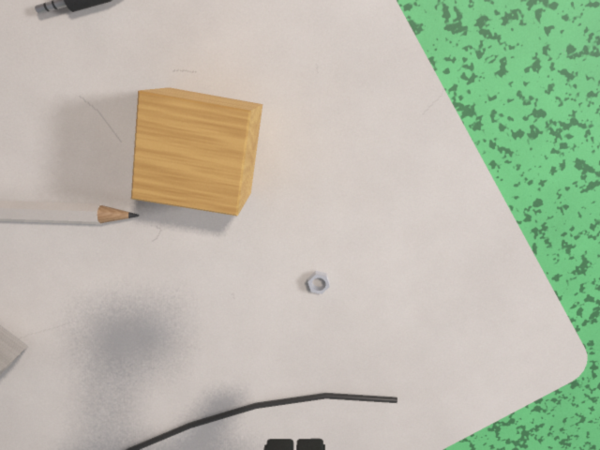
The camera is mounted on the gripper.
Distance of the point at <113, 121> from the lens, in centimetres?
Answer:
23.8 cm
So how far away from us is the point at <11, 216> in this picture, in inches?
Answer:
9.6 in
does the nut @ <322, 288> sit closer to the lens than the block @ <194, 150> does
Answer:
No
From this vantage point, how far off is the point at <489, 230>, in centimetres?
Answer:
24.5 cm
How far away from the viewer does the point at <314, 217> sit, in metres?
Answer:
0.247 m
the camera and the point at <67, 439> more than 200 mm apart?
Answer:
Yes
